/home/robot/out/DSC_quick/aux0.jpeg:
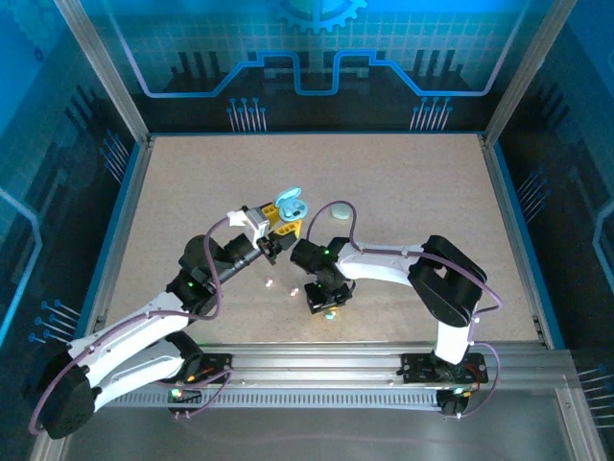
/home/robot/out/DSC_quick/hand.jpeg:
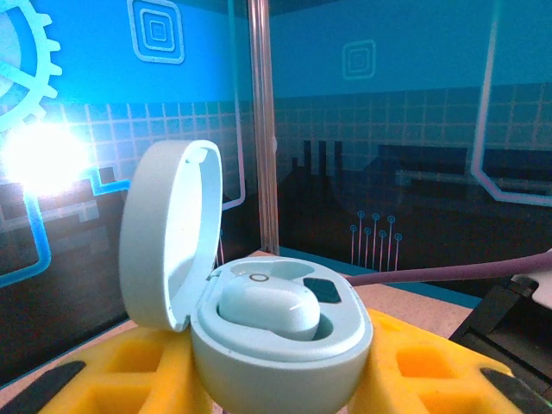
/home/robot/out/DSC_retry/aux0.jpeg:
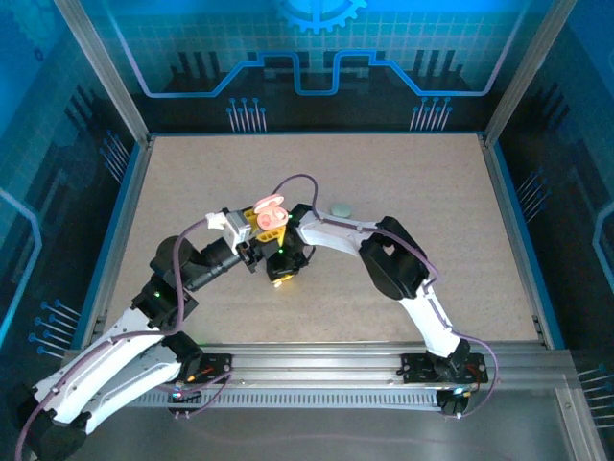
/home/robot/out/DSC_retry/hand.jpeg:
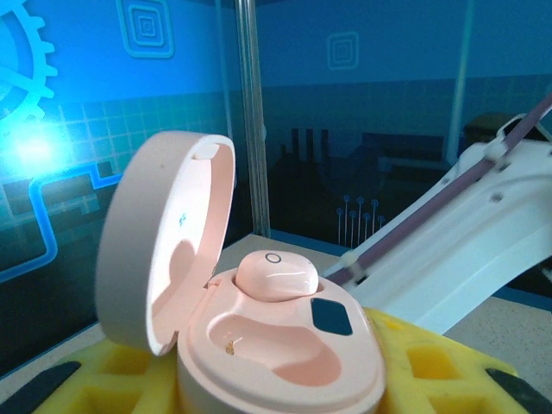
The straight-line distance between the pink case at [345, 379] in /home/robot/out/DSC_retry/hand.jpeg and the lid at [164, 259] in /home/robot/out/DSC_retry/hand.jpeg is 1.7 inches.
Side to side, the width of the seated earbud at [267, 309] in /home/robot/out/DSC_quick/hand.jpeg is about 0.5 inches.
